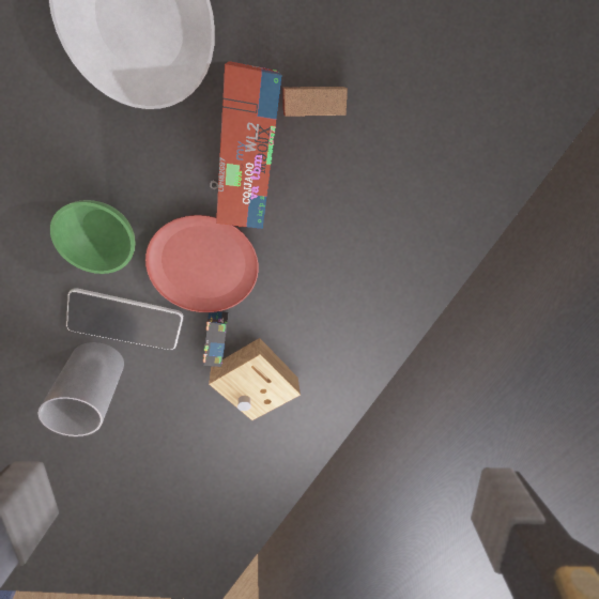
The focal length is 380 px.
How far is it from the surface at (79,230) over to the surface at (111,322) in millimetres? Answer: 147
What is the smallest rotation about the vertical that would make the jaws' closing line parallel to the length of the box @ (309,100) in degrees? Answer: 0
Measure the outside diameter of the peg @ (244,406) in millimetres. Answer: 22
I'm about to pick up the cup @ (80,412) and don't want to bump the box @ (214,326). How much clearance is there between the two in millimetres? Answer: 129
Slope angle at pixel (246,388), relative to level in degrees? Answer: 0
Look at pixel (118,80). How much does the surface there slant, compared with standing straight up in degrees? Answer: 54
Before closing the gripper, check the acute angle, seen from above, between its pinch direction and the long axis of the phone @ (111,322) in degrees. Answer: 20
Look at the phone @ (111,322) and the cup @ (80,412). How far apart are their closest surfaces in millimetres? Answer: 18
